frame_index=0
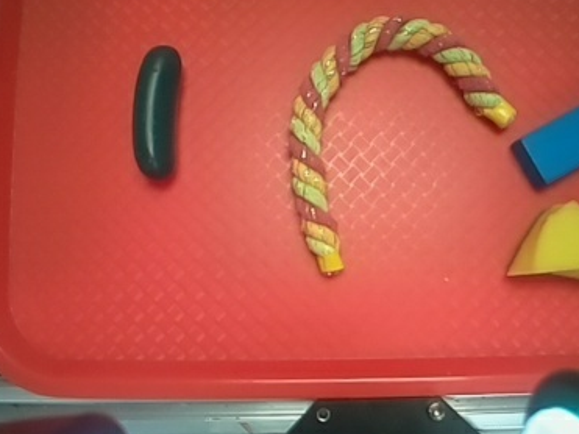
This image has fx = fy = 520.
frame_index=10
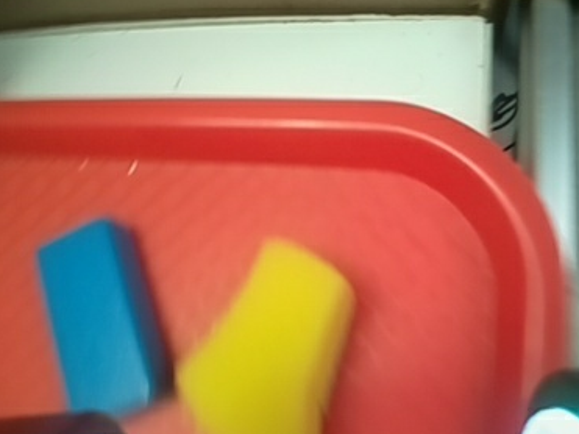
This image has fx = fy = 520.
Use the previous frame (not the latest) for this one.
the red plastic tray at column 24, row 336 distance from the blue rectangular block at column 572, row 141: 32.8 cm
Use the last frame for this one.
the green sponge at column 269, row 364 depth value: 13.6 cm
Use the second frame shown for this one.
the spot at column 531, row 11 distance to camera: 17.6 cm
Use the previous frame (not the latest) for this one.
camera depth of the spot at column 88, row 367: 28.6 cm
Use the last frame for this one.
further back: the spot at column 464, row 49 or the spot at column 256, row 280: the spot at column 464, row 49
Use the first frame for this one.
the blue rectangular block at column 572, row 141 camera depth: 27.6 cm
